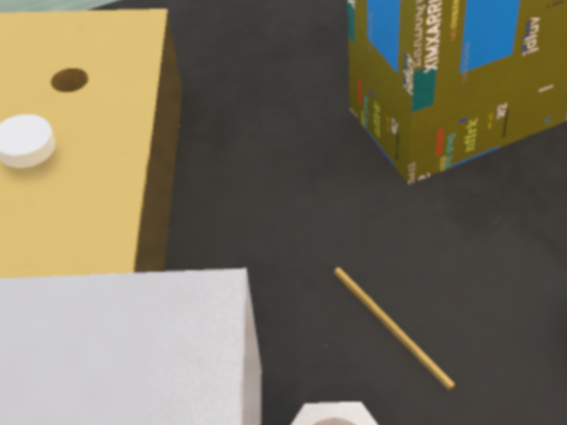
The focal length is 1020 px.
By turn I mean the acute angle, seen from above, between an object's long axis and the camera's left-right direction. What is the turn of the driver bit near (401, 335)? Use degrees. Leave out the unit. 55
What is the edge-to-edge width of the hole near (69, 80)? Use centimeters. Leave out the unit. 1.5
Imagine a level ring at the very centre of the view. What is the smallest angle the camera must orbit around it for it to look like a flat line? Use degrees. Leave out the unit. 48
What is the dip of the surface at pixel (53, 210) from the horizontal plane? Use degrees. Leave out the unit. 0
